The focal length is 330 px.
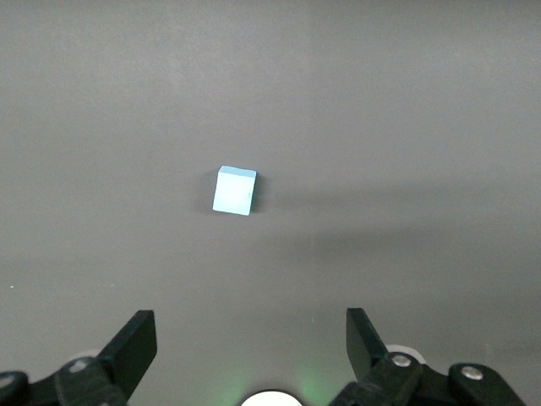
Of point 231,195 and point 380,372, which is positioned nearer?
point 380,372

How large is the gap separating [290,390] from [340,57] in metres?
0.648

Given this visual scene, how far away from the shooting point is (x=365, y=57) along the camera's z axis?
51.5 centimetres

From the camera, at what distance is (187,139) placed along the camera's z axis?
1.788ft

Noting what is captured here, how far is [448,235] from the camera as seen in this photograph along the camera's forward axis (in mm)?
596

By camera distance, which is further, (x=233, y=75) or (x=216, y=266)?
(x=216, y=266)

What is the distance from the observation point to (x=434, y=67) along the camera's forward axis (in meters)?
0.520

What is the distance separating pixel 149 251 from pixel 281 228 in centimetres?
24.6

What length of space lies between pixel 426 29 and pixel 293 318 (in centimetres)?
54.8

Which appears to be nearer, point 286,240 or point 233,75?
point 233,75

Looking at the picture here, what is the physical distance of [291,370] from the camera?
0.670 meters

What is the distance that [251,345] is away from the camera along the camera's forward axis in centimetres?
65.2

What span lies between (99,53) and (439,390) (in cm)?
59.8

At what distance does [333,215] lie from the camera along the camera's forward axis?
583 mm

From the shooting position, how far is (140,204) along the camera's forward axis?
0.573m

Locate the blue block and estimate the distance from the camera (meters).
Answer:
(233,193), 0.512 meters

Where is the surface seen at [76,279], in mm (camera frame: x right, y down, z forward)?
(-368, 136, 609)

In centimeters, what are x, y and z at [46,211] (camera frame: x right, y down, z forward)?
(-39.9, 0.8, 57.3)
